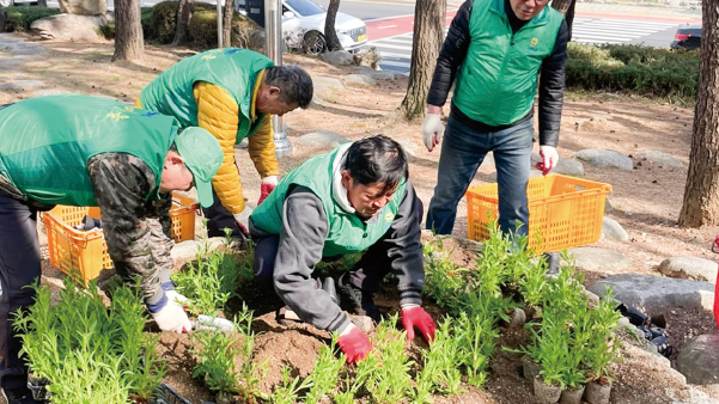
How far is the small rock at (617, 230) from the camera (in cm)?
553.9
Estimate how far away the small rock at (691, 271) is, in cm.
473.2
